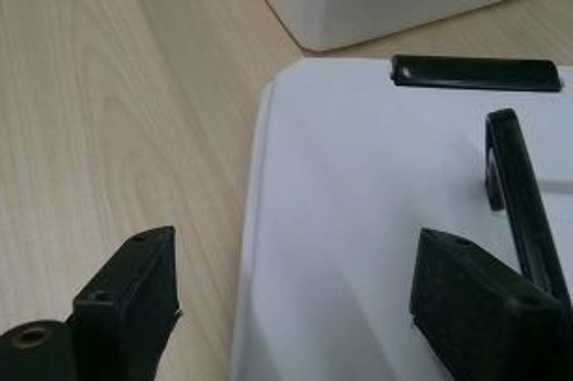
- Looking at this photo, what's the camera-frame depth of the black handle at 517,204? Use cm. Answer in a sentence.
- Measured from the camera, the black handle at 517,204 is 9.6 centimeters away.
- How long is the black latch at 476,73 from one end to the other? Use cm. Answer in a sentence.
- The physical length of the black latch at 476,73 comes to roughly 6.8 centimeters.
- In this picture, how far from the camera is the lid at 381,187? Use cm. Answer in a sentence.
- From the lens, the lid at 381,187 is about 14.7 centimeters away.
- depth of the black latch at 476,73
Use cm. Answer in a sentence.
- In camera coordinates, the black latch at 476,73 has a depth of 16.8 centimeters.
